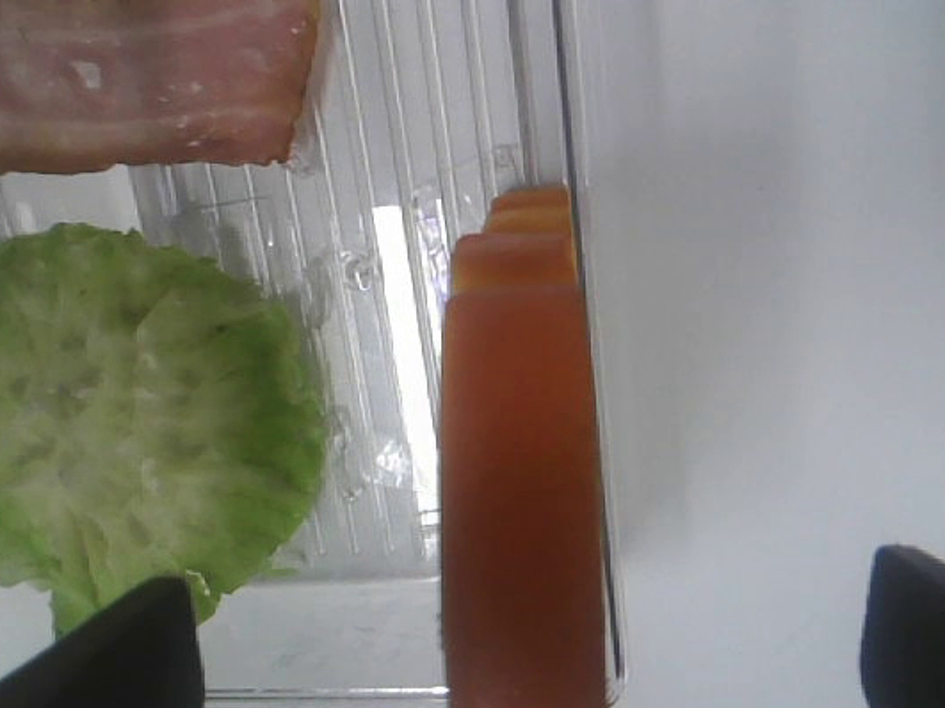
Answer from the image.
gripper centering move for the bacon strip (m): 0.107 to the left, then 0.065 up
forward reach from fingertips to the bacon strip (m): 0.128
